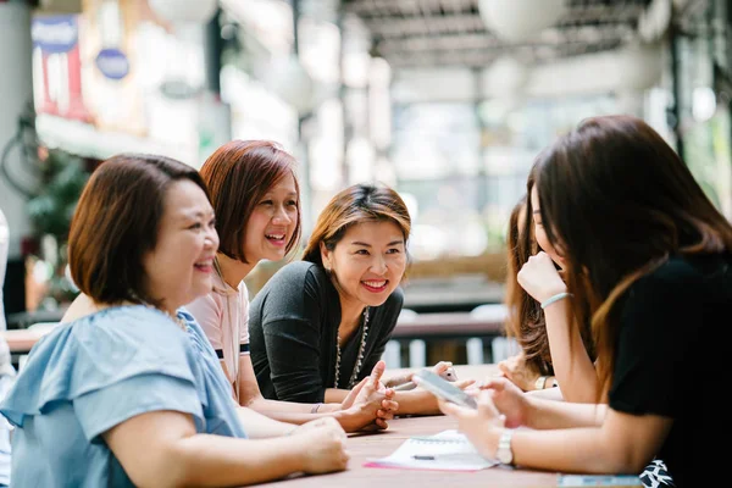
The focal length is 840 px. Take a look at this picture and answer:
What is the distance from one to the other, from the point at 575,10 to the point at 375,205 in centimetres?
1544

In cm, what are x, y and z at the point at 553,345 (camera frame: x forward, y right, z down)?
(210, 47, 25)

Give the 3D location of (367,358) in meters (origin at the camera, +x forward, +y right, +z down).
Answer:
(2.71, 0.01, 0.37)

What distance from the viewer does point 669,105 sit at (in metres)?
12.8

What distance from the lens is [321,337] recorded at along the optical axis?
251cm

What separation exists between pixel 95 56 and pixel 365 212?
6.00 m

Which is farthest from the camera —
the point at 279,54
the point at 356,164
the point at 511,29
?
the point at 356,164

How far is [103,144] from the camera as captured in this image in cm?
859

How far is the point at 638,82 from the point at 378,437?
974 centimetres

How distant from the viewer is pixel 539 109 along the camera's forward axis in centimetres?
2134

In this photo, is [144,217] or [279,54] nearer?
[144,217]

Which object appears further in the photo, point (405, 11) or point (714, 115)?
point (405, 11)

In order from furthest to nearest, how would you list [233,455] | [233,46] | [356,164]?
[356,164] > [233,46] > [233,455]

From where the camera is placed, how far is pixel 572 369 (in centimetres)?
204

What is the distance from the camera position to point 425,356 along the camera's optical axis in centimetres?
474

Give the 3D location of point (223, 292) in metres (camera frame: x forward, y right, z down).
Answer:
(2.18, -0.37, 0.12)

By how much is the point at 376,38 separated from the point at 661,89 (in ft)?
20.3

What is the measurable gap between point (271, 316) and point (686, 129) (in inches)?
418

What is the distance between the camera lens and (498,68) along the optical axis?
13312 millimetres

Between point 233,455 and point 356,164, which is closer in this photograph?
point 233,455

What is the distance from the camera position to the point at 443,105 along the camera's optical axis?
70.8 feet

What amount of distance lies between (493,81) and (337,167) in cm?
425

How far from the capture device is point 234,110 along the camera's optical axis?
466 inches
